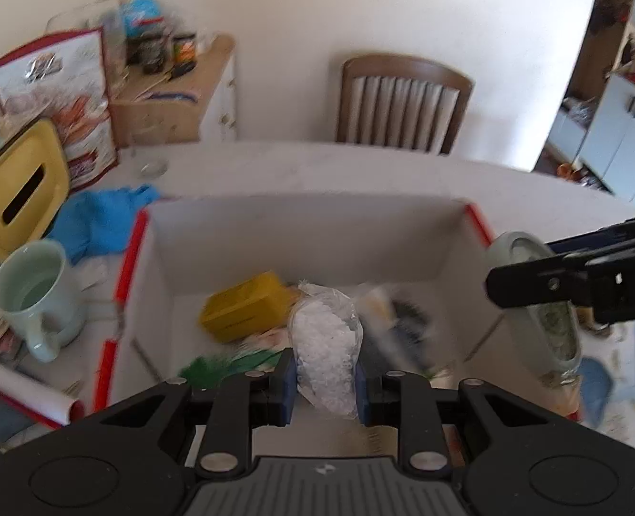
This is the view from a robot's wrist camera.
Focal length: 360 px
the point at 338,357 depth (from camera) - 13.7 cm.
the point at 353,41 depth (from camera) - 98.2 cm.
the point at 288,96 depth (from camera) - 110.4 cm.
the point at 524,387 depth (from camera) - 21.6 cm.
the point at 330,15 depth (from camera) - 91.5 cm.
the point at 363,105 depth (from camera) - 108.0 cm.
